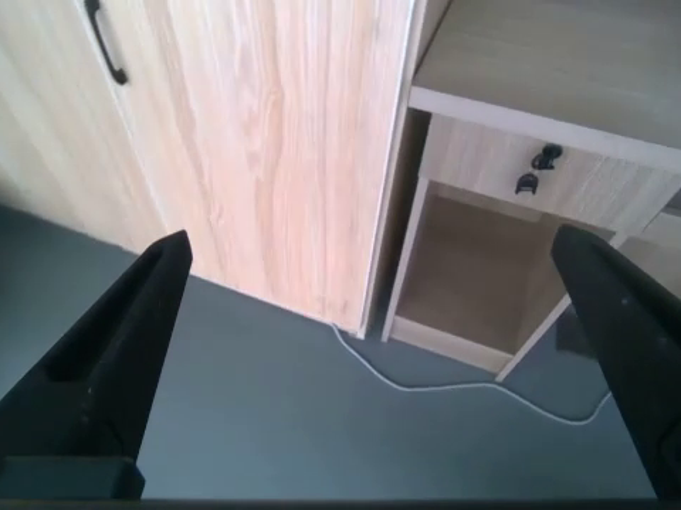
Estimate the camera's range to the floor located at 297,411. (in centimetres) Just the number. 97.6
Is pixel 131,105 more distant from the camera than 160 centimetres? no
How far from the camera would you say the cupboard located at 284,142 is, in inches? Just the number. 26.0
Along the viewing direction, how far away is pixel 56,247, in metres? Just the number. 1.143
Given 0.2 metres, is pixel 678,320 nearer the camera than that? yes
